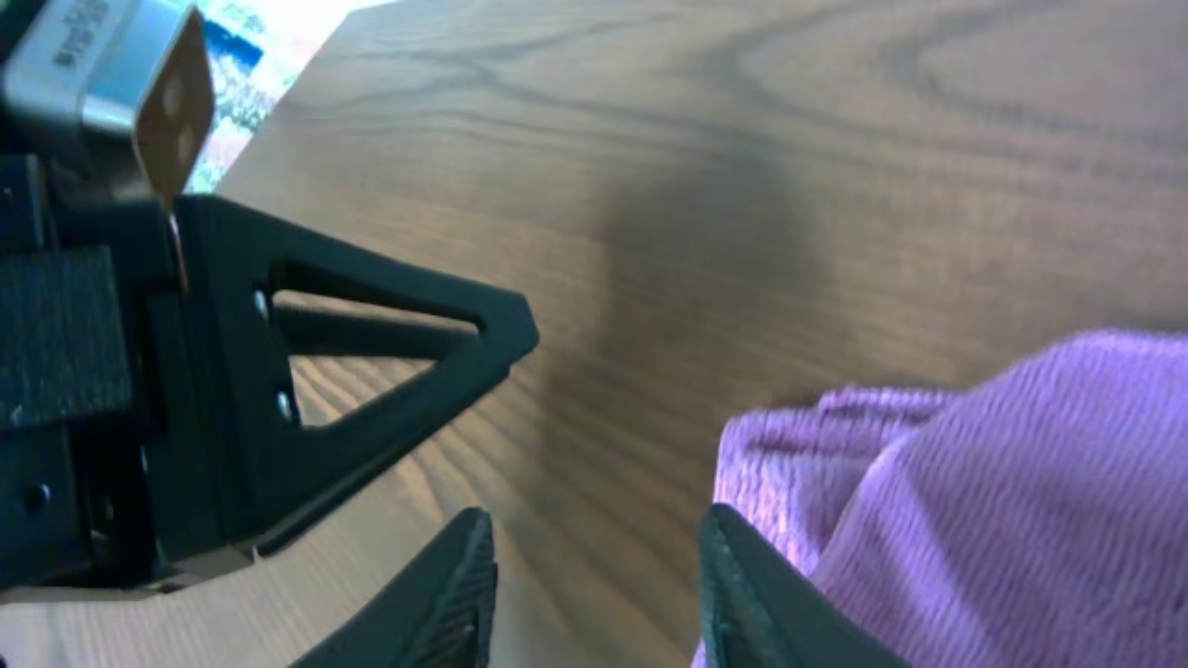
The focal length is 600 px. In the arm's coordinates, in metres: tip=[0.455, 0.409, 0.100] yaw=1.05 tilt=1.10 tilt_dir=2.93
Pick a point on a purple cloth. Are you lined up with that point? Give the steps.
Purple cloth: at (975, 511)
Spot straight below the gripper: (779, 630)
Gap right in the image ~ 0.056 m
Gap up in the image ~ 0.016 m
Image right, in the arm's axes = (cos(yaw), sin(yaw)) = (cos(1.05), sin(1.05)) = (0.498, 0.867)
Image up, in the arm's axes = (-sin(yaw), cos(yaw)) = (-0.867, 0.498)
Move = gap right * image right + gap up * image up = 0.056 * (0.498, 0.867) + 0.016 * (-0.867, 0.498) = (0.014, 0.057) m
Target = tip + move = (0.455, 0.409) + (0.014, 0.057) = (0.469, 0.466) m
Distance to move = sqrt(0.014**2 + 0.057**2) = 0.059 m
Lined up (within 0.02 m)? 0.059 >= 0.02, so no
